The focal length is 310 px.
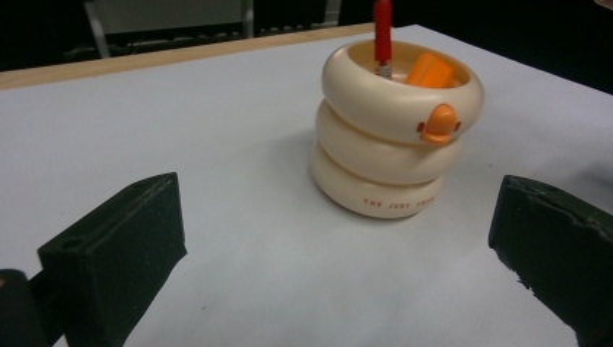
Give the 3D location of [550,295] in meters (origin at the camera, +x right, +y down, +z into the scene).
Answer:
(0.055, 0.027, 0.070)

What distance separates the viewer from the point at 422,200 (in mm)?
214

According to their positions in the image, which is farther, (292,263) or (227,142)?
(227,142)

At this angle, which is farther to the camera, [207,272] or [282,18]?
[282,18]

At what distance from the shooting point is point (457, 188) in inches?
10.43

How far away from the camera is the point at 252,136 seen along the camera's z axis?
0.949 feet

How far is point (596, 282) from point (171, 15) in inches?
73.15

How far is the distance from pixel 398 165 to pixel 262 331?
0.393ft

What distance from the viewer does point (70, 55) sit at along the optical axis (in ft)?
5.395

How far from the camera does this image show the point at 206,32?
2047mm

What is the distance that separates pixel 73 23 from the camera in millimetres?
1563

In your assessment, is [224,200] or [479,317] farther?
[224,200]

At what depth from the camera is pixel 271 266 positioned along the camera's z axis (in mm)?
189

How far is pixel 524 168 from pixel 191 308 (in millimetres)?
312

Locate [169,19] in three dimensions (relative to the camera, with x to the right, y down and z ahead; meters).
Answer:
(-0.688, -0.778, 1.570)

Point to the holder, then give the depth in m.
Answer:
(393, 130), 0.174 m

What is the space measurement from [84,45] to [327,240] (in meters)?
2.018

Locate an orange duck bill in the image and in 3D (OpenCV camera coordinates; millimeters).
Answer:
(440,122), at (71, -27, 166)

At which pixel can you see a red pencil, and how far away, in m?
(383, 35), 0.215 m

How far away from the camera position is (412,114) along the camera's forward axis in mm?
167
